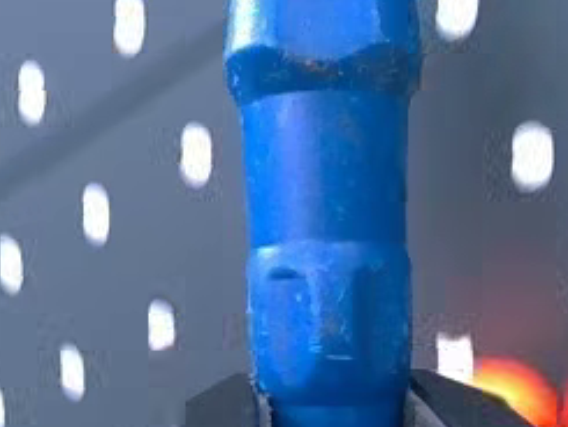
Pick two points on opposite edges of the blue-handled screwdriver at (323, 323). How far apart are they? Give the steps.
Physical size ≈ 1.6 cm
Opposite edges: (251, 323), (409, 323)
Size in the image = 409 − 251 = 158 px
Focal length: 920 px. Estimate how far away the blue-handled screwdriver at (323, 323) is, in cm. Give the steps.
Depth = focal length × physical size ÷ size in the image = 920 × 1.6 ÷ 158 = 9.3 cm
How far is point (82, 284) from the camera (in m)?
0.18
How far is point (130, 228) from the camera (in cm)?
17.0
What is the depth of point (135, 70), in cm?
16.2
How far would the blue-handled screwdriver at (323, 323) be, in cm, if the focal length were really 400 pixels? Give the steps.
Depth = focal length × physical size ÷ size in the image = 400 × 1.6 ÷ 158 = 4.1 cm
